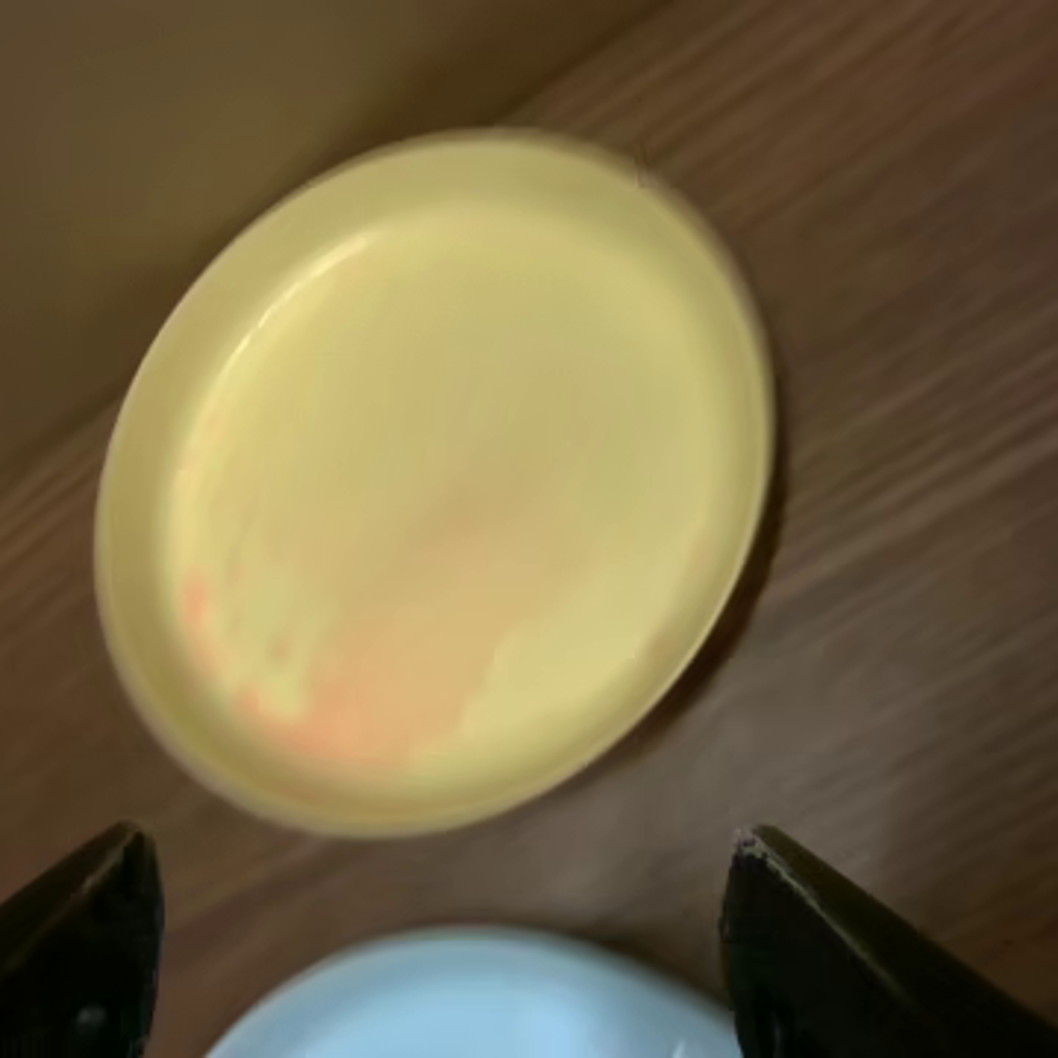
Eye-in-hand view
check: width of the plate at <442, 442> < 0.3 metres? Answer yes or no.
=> yes
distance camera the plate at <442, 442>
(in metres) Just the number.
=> 0.266
